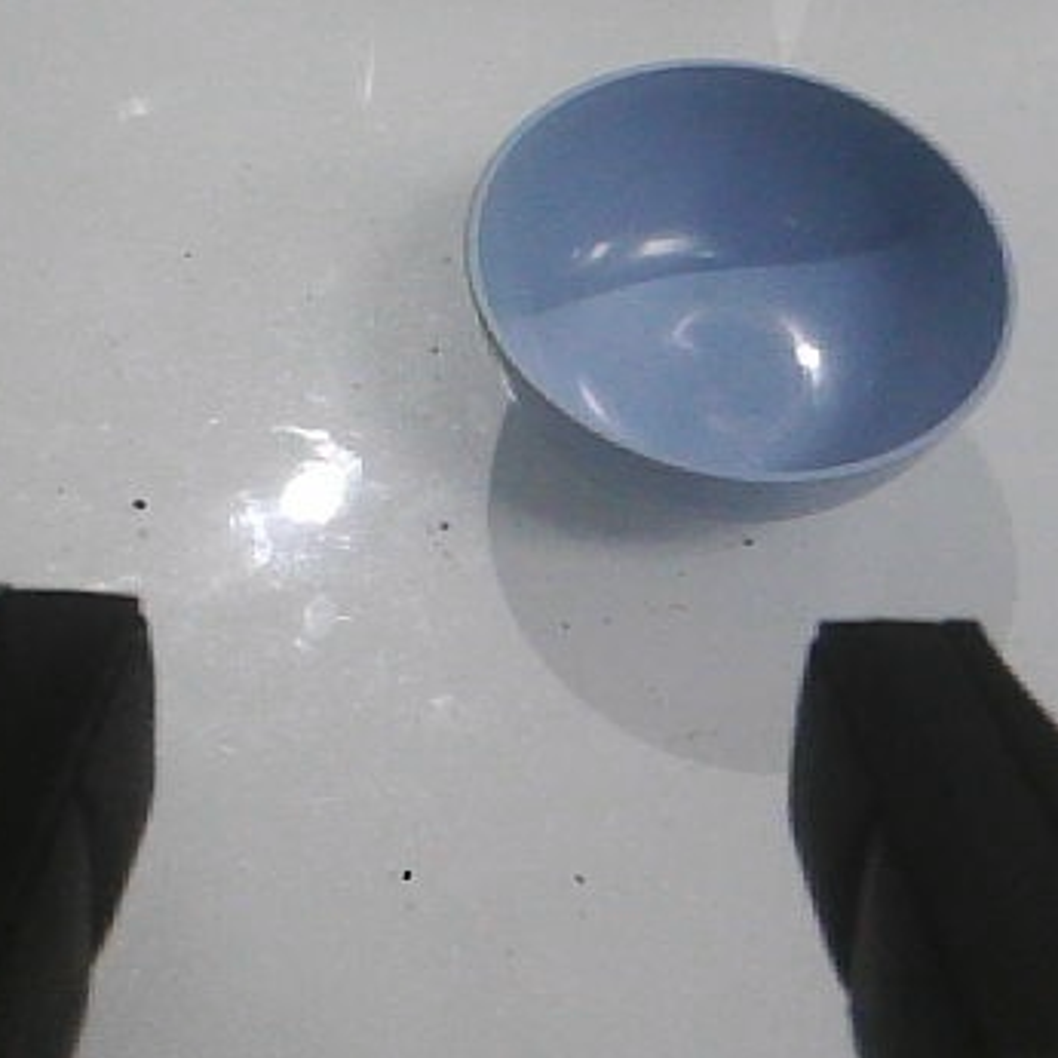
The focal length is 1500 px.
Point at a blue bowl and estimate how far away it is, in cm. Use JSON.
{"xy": [737, 277], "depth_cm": 43.3}
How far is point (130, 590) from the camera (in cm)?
36.9
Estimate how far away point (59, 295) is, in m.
0.42
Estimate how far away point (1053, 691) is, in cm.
36.6
